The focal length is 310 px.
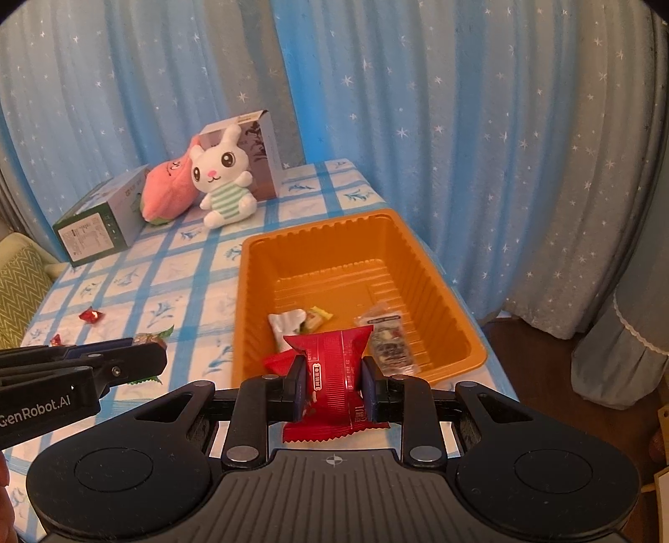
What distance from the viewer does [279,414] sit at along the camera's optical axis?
9.0 centimetres

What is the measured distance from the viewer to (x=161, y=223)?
65.0 centimetres

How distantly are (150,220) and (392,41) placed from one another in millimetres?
700

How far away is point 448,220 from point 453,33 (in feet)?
1.762

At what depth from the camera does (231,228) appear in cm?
57.9

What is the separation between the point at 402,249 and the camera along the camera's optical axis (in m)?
0.380

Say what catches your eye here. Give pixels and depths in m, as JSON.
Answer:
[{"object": "white wrapper", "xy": [284, 326], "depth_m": 0.346}, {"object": "small yellow sweet", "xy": [320, 314], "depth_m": 0.371}, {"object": "red snack packet", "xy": [335, 376], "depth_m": 0.131}, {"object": "orange tray", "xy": [411, 278], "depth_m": 0.358}]

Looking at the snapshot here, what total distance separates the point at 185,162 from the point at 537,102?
914mm

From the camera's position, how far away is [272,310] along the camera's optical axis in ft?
1.276

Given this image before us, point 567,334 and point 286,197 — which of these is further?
point 567,334

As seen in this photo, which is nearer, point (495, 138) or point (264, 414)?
point (264, 414)

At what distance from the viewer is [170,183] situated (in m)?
0.604

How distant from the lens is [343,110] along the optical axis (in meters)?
0.727

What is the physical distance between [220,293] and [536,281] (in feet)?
3.741

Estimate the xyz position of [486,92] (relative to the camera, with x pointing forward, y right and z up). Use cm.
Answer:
(62.9, 39.9, 51.6)

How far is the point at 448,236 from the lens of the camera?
35.73 inches

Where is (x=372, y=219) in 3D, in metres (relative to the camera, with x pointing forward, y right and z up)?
(0.425, 0.053, 0.096)

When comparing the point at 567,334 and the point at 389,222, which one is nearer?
the point at 389,222
